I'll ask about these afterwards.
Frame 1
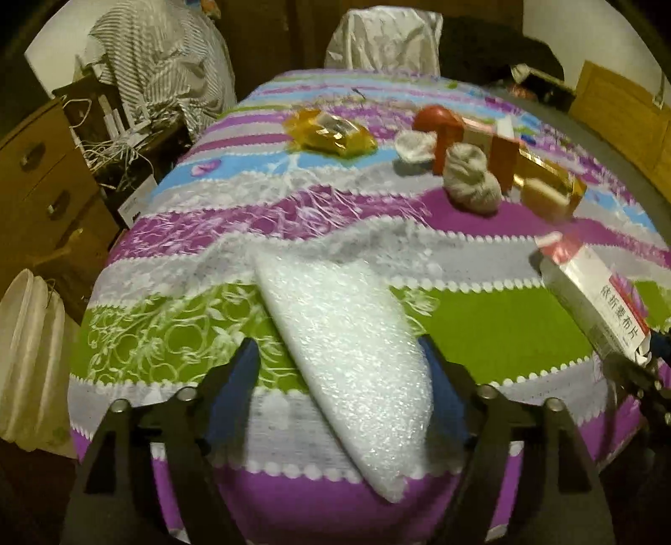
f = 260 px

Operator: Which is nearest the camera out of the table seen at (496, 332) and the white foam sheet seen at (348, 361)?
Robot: the white foam sheet
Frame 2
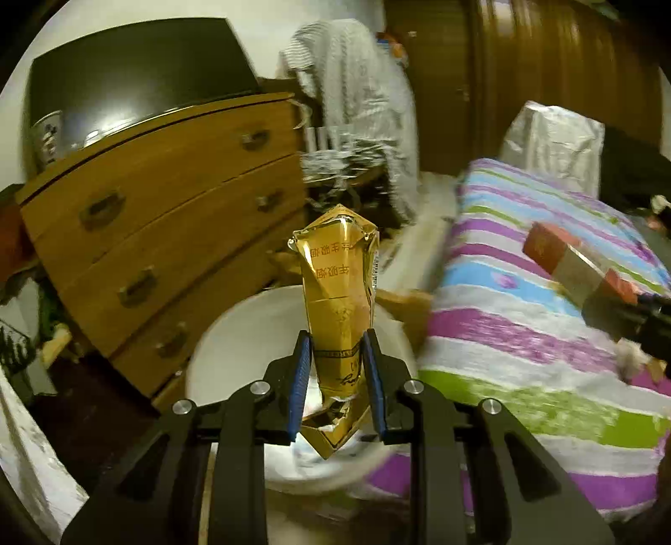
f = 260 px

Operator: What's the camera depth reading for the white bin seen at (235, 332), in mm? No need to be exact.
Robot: about 309 mm
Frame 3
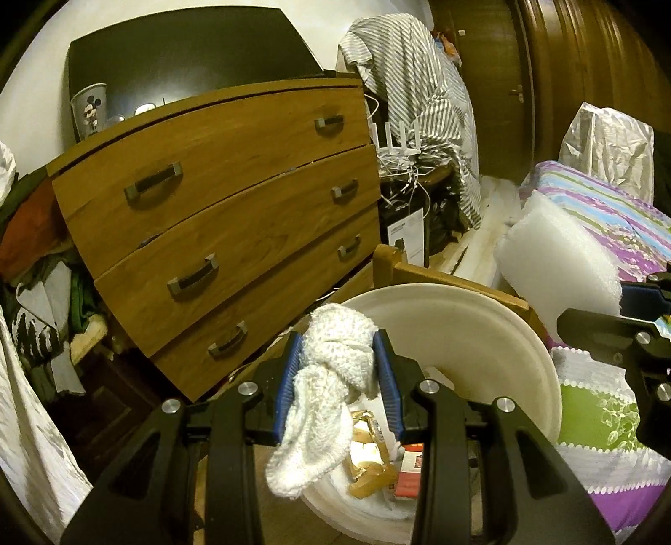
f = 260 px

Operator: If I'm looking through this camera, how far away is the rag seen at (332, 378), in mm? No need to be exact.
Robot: about 91 mm
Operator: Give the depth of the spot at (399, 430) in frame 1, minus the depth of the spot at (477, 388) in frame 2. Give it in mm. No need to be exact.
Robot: -131 mm
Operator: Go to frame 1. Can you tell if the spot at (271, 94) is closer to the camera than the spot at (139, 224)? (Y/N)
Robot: N
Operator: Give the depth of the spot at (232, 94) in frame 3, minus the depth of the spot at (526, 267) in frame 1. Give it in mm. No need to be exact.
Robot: 211 mm
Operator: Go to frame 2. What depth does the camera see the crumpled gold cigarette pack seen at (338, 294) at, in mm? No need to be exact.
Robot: about 104 mm
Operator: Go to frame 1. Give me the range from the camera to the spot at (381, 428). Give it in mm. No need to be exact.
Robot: about 85 mm
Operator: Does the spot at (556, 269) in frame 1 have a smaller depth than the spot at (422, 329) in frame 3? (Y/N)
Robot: Y
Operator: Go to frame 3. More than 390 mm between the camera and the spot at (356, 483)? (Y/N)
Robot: N
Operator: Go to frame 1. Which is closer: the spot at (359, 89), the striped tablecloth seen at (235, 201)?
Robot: the striped tablecloth seen at (235, 201)
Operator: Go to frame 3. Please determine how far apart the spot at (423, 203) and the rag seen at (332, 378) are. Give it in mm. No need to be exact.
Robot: about 956 mm
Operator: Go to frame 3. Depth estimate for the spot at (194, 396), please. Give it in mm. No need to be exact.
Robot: about 469 mm
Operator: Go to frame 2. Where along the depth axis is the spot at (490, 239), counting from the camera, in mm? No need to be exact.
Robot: about 447 mm
